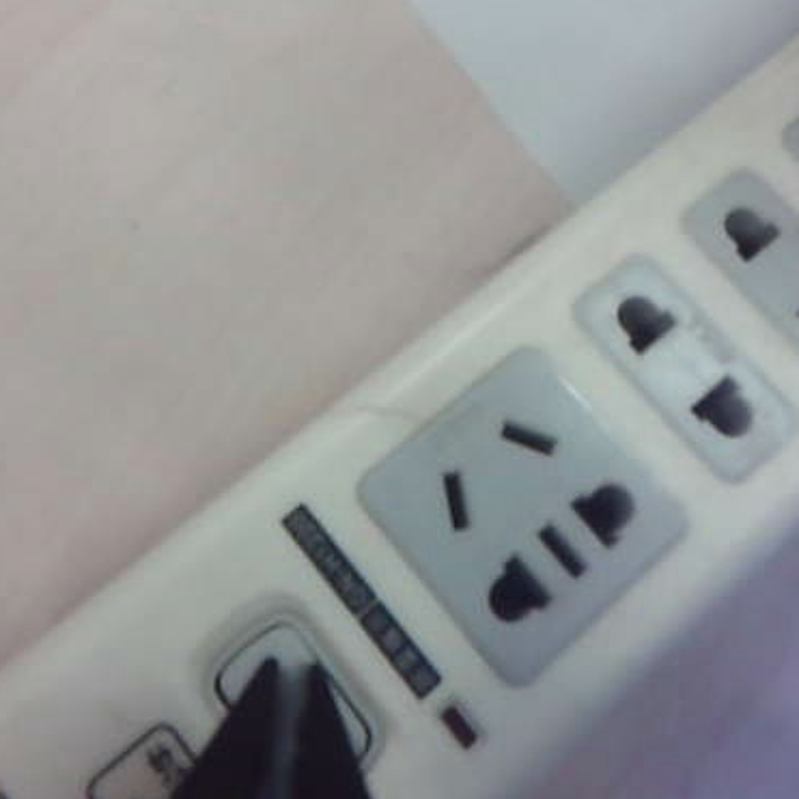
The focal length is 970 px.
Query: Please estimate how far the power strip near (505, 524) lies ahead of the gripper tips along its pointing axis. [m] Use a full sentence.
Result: Projected onto the approach axis, the distance from the fingertips to the power strip near (505, 524) comes to 0.037 m.
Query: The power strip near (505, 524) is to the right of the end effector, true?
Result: yep
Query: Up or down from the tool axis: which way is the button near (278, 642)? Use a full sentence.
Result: In gripper coordinates, the vertical direction toward the button near (278, 642) is down.
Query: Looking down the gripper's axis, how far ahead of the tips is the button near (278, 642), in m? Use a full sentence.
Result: The button near (278, 642) lies ahead of the gripper tips, along the gripper axis, by 0.024 m.
